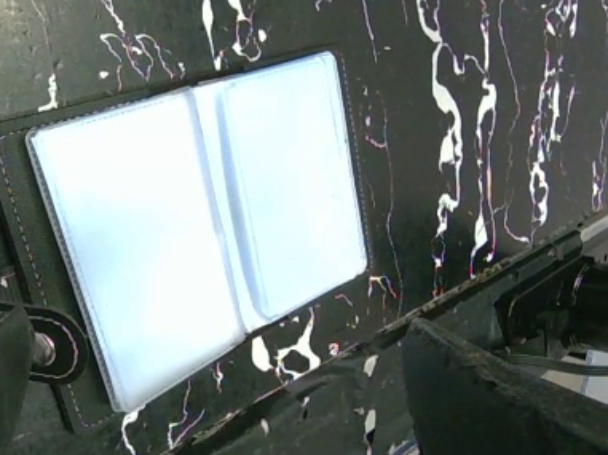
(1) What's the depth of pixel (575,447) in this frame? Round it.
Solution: About 8 centimetres from the camera.
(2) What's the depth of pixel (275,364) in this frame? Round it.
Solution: About 27 centimetres from the camera.
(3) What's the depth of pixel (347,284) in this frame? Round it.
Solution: About 30 centimetres from the camera.
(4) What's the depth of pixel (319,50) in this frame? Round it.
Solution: About 27 centimetres from the camera.
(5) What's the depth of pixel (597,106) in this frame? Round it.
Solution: About 49 centimetres from the camera.
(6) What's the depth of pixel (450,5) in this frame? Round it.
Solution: About 34 centimetres from the camera.
